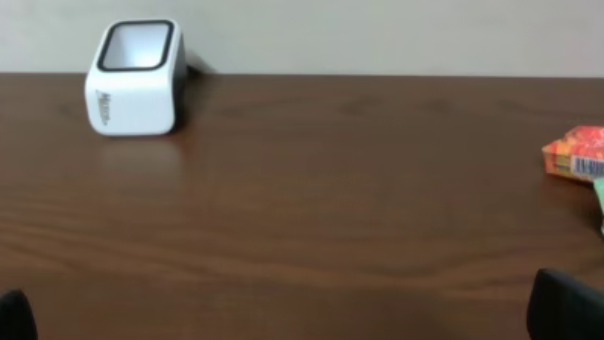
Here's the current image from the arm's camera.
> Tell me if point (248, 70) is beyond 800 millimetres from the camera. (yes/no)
no
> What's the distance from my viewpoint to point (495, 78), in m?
around 0.589 metres
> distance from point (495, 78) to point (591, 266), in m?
around 0.306 metres
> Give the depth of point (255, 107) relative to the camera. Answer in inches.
around 21.3 inches
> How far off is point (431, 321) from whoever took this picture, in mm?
around 302 millimetres
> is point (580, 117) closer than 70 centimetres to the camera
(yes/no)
yes
